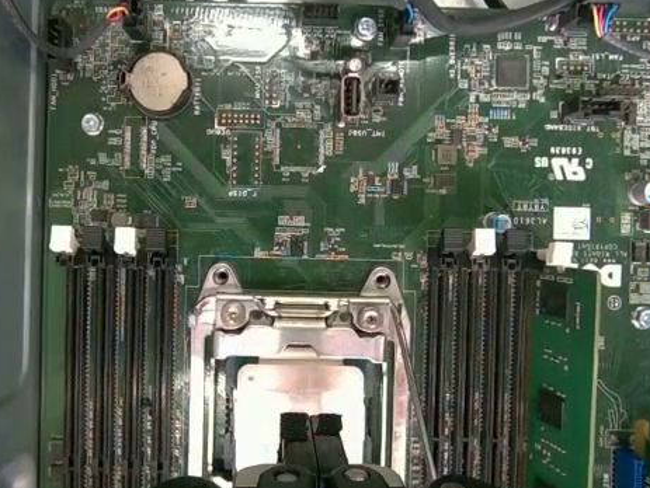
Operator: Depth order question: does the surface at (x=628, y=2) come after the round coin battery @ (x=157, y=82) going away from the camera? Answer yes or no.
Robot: Yes.
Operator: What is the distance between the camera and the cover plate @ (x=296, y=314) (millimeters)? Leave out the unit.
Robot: 188
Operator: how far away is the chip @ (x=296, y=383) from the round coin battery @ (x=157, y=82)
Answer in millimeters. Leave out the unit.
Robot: 111
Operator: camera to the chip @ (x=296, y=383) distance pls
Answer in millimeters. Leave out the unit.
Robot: 187
